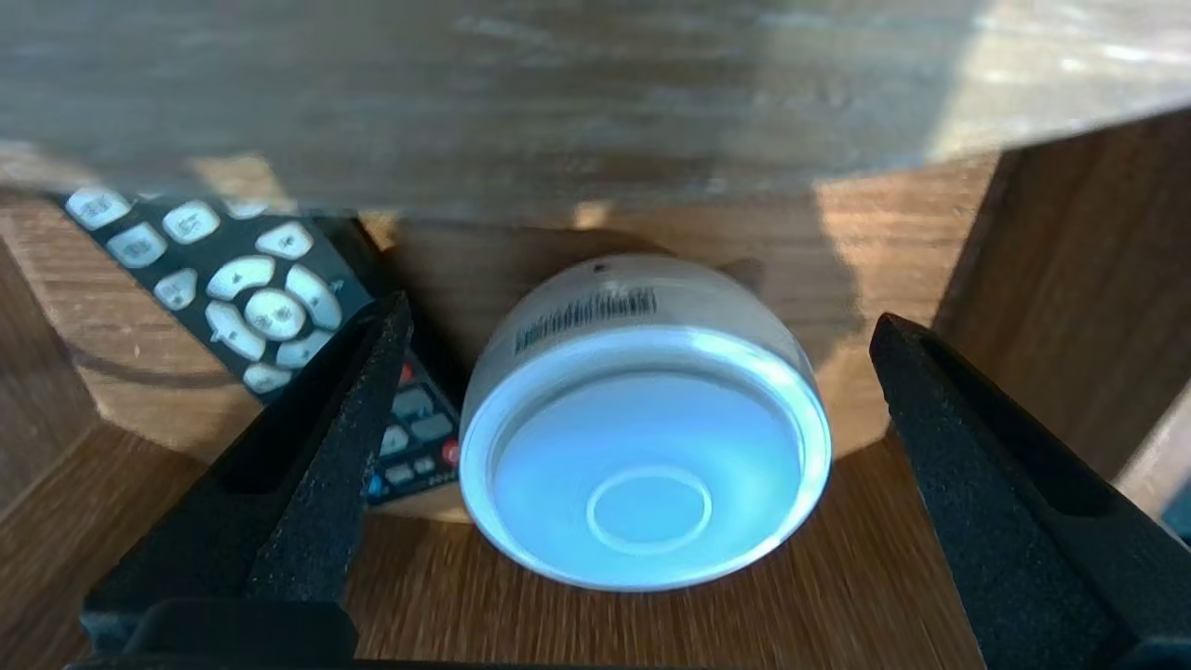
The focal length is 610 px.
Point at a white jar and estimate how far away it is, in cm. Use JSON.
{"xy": [642, 465], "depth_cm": 11.9}
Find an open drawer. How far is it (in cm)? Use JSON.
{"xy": [884, 578], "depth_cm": 16.5}
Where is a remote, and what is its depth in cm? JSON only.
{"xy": [252, 307], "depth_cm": 14.4}
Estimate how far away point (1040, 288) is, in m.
0.142
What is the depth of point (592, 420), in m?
0.114
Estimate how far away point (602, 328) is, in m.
0.111
